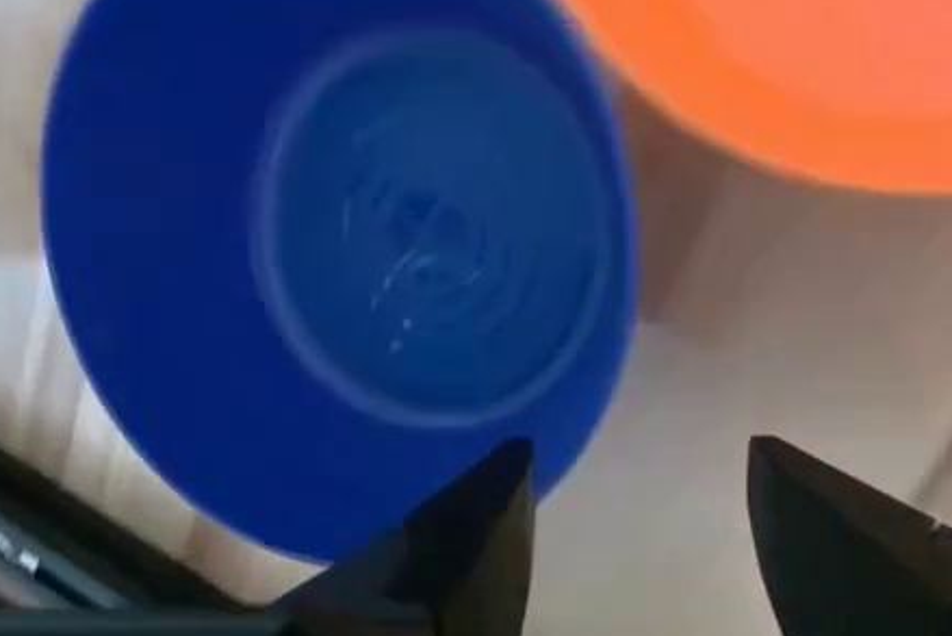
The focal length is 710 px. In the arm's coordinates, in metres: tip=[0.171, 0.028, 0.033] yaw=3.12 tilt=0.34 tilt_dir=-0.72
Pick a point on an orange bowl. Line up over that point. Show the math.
Orange bowl: at (903, 64)
Where the gripper would land: (690, 405)
Offset right in the image ~ 0.042 m
Offset up in the image ~ 0.070 m
Image right, in the arm's axes = (cos(yaw), sin(yaw)) = (cos(3.12), sin(3.12)) = (-1.000, 0.022)
Image up, in the arm's axes = (-sin(yaw), cos(yaw)) = (-0.022, -1.000)
Move = offset right * image right + offset up * image up = 0.042 * (-1.000, 0.022) + 0.070 * (-0.022, -1.000) = (-0.044, -0.069) m
Target = tip + move = (0.171, 0.028) + (-0.044, -0.069) = (0.127, -0.041) m
Length of the move = sqrt((-0.044)**2 + (-0.069)**2) = 0.082 m
Already lined up (within 0.02 m)? 0.082 >= 0.02, so no
